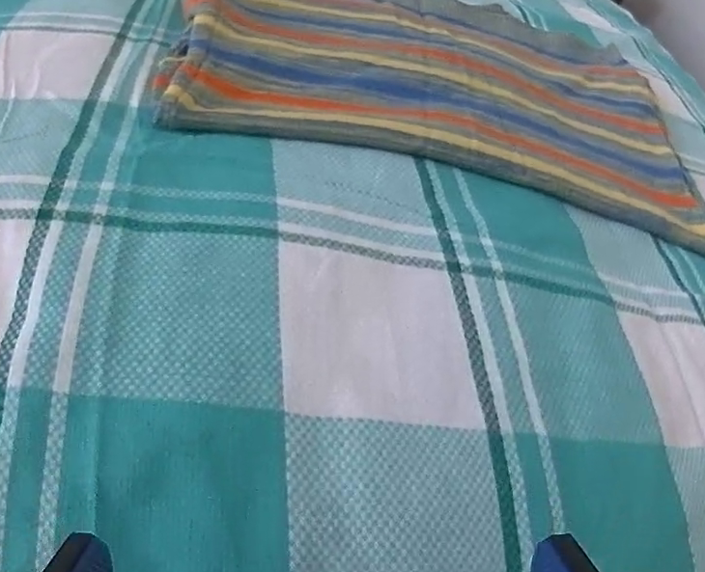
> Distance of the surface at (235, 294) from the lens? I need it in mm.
218
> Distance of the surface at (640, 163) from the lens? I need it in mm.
401
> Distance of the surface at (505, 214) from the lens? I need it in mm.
307
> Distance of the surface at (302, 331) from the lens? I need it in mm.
216
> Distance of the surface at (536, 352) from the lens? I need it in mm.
247
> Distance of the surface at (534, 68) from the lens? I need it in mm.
442
